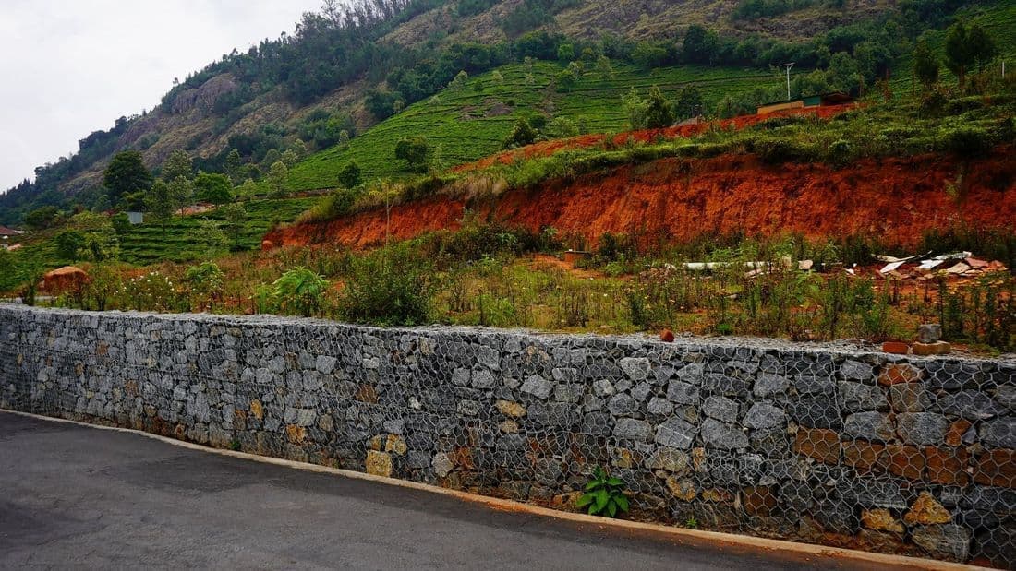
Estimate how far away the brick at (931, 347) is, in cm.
495.3
